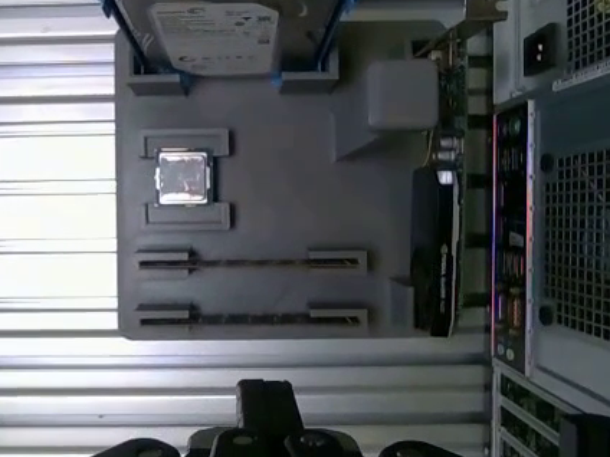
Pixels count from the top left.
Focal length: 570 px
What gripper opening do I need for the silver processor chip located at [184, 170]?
Somewhere near 1.4 inches.
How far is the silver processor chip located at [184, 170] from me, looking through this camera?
14.1 inches from the camera.
